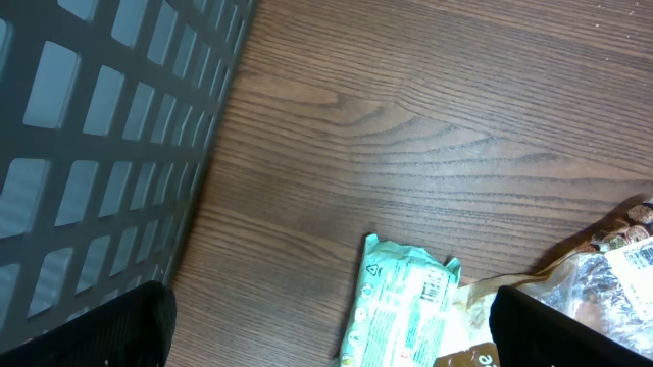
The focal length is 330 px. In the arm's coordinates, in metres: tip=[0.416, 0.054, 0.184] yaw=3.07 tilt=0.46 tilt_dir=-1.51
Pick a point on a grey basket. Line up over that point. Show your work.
Grey basket: pixel (118, 66)
Going straight down, the gripper lands at: (340, 224)
Gap right in the image ≈ -0.084 m
Gap up in the image ≈ 0.080 m
Image right, in the arm's axes = (cos(yaw), sin(yaw)) = (cos(3.07), sin(3.07)) = (-0.997, 0.072)
Image up, in the arm's axes = (-sin(yaw), cos(yaw)) = (-0.072, -0.997)
Move = gap right · image right + gap up · image up = -0.084 · (-0.997, 0.072) + 0.080 · (-0.072, -0.997) = (0.078, -0.086) m
Goal = tip + move = (0.416, 0.054) + (0.078, -0.086) = (0.494, -0.032) m
Length of the move = √(0.078² + (-0.086)²) = 0.116 m
Lined up before the move (within 0.02 m)? 0.116 ≥ 0.02, so no
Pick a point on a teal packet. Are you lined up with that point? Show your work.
Teal packet: pixel (406, 285)
Going straight down, the gripper lands at: (340, 224)
Gap right in the image ≈ 0.052 m
Gap up in the image ≈ -0.044 m
Image right, in the arm's axes = (cos(yaw), sin(yaw)) = (cos(3.07), sin(3.07)) = (-0.997, 0.072)
Image up, in the arm's axes = (-sin(yaw), cos(yaw)) = (-0.072, -0.997)
Move = gap right · image right + gap up · image up = 0.052 · (-0.997, 0.072) + (-0.044) · (-0.072, -0.997) = (-0.049, 0.048) m
Goal = tip + move = (0.416, 0.054) + (-0.049, 0.048) = (0.367, 0.102) m
Length of the move = √((-0.049)² + 0.048²) = 0.069 m
Lined up (within 0.02 m)? 0.069 ≥ 0.02, so no
